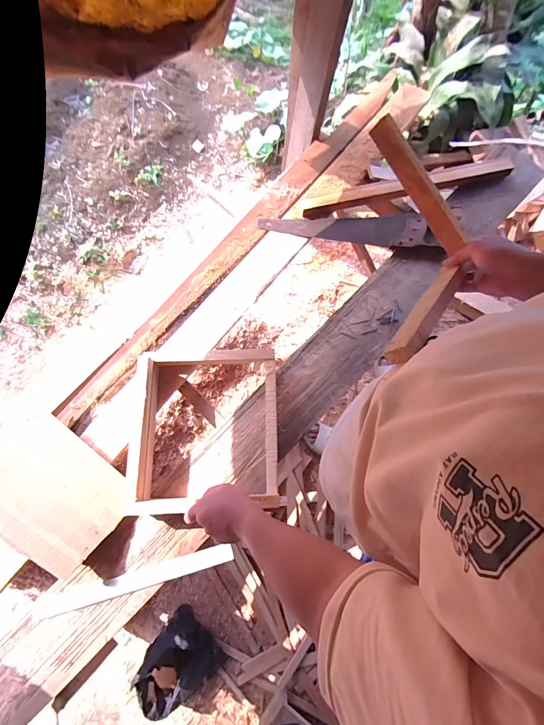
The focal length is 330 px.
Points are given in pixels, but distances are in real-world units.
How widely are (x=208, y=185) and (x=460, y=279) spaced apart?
7.560ft

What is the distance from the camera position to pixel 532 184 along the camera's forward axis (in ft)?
2.905

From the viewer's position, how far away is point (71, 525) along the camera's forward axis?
2.054ft

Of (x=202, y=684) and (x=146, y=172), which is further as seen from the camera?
(x=146, y=172)

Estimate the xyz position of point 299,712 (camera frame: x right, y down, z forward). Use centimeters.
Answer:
(9.1, 118.2, 110.5)

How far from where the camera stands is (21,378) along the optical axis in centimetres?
184.6

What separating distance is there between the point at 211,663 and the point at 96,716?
43.0cm

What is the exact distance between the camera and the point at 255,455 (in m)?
0.721

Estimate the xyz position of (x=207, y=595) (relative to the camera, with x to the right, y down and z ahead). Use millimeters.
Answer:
(-242, 867, 1217)

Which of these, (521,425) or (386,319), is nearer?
(521,425)

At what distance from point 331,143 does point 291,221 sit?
0.289m

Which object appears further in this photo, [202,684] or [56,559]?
[202,684]

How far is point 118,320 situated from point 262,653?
1.821 m

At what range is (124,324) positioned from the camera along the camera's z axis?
2.022 m

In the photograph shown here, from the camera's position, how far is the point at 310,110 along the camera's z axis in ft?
2.862

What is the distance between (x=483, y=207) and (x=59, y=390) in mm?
2006

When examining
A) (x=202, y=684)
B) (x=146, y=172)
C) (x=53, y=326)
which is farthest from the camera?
(x=146, y=172)

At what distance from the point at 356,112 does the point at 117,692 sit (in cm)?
204.3

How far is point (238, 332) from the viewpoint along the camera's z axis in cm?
116.3

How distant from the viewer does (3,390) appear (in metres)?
1.815

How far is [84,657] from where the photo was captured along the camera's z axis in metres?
0.618

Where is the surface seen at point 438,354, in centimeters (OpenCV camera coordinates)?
(17.6, -0.8, 34.6)

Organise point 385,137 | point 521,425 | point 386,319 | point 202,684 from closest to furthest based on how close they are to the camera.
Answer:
point 521,425 → point 385,137 → point 386,319 → point 202,684
